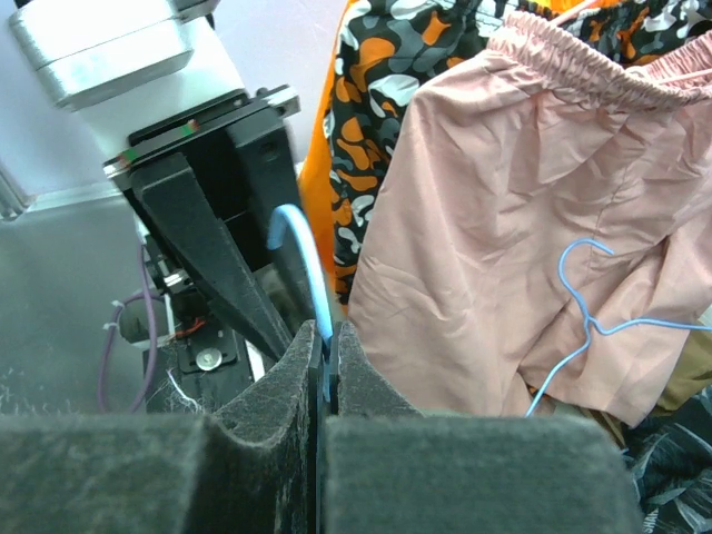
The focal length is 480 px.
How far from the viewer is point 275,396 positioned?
8.6 cm

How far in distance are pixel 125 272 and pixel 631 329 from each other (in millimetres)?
628

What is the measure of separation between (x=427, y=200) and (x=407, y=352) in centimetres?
17.7

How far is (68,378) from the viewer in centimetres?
56.4

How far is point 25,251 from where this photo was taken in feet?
2.235

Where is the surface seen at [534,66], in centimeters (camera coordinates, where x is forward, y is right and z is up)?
(32.9, 12.2, 13.7)

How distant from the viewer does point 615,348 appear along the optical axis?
0.479 meters

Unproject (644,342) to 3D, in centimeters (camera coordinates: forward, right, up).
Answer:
(48.4, 29.0, -7.6)

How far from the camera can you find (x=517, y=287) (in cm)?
51.8

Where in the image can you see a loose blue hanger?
(589,322)

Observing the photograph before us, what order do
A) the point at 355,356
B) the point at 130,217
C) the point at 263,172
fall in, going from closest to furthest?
the point at 355,356 < the point at 263,172 < the point at 130,217

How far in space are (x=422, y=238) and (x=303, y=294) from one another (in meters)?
0.210

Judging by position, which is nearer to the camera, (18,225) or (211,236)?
(211,236)

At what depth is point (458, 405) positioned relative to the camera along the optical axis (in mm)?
501

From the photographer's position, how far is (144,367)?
57.7cm

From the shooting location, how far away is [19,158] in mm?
689

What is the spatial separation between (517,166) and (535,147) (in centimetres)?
2.2

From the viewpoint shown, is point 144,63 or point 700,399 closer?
point 144,63
